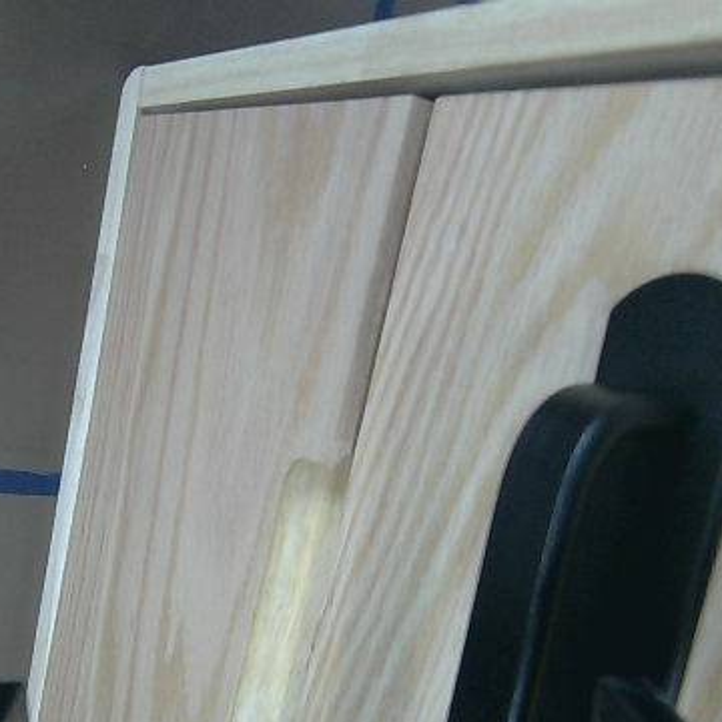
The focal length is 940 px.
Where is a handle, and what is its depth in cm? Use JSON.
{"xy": [622, 466], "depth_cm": 14.9}
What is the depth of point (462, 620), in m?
0.200
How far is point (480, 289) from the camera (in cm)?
20.0
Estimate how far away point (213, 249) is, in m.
0.287
